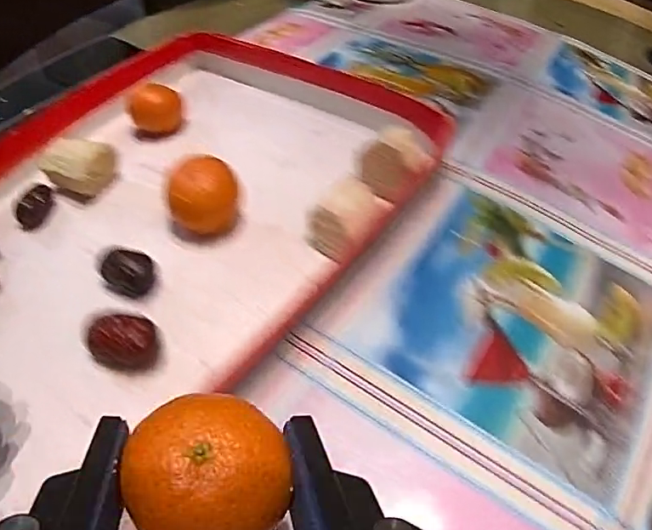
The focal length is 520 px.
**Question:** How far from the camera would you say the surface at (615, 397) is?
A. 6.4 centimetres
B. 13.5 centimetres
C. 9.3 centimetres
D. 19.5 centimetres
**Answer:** D. 19.5 centimetres

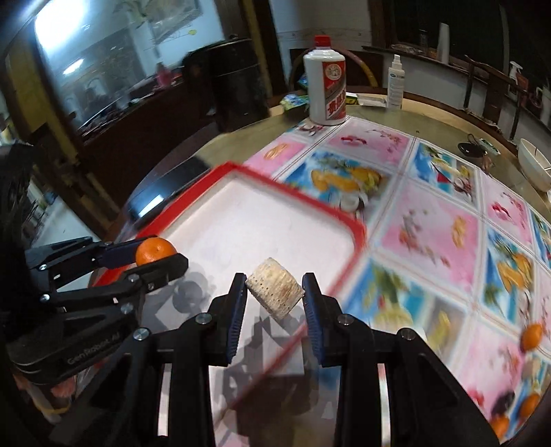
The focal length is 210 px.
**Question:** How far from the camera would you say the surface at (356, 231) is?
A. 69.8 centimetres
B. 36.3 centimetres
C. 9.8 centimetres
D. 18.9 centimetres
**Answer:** D. 18.9 centimetres

